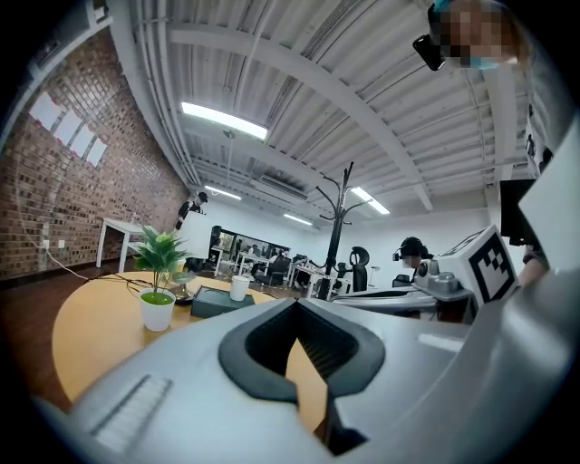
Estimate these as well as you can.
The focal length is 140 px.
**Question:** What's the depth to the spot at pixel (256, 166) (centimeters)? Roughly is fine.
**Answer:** 323 centimeters

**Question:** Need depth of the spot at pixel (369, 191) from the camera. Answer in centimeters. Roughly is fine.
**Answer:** 312 centimeters

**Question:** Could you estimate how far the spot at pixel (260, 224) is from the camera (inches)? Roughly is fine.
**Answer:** 198 inches

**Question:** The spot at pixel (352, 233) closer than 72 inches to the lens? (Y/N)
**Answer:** N

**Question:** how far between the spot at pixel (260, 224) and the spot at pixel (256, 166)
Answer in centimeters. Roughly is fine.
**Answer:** 230 centimeters

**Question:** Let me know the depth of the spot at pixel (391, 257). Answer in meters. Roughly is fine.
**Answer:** 3.11 meters

